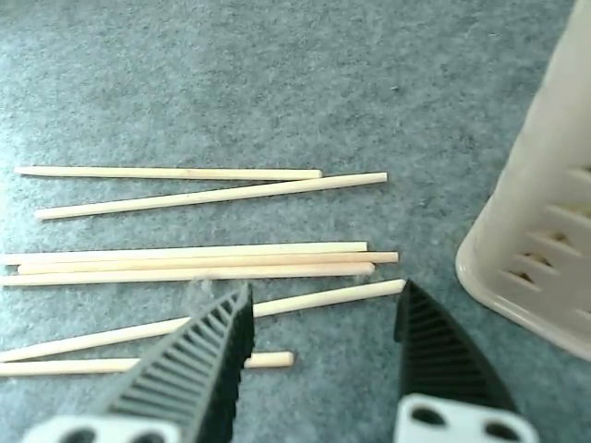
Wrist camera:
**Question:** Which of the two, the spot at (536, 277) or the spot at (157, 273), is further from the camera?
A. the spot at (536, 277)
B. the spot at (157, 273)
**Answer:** B

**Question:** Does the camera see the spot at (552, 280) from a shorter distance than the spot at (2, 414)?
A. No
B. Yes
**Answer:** B

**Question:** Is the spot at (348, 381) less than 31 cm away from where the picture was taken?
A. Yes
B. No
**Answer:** A

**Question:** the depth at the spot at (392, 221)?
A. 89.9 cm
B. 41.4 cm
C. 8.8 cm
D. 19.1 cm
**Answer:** D

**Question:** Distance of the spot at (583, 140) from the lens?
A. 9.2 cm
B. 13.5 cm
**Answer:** A

